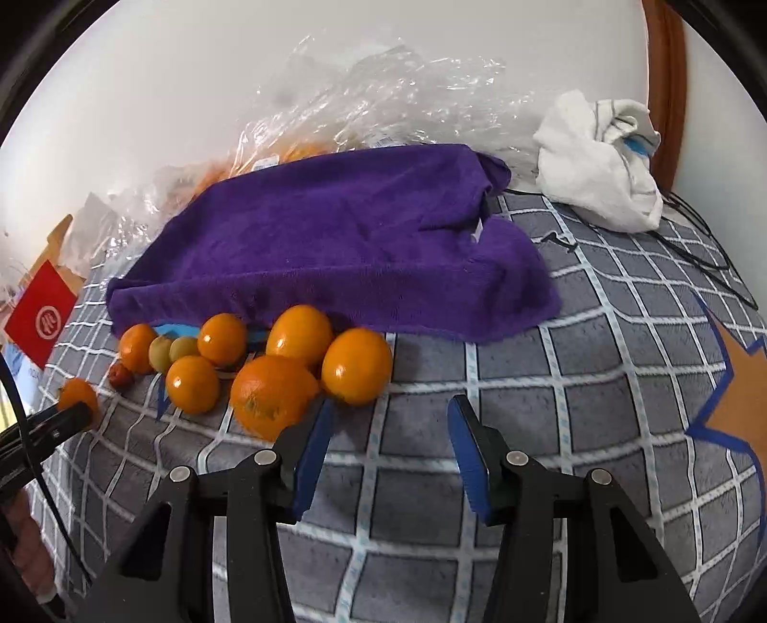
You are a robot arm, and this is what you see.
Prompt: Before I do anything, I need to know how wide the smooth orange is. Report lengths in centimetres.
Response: 3.0

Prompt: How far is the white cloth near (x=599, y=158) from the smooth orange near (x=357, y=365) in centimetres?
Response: 23.6

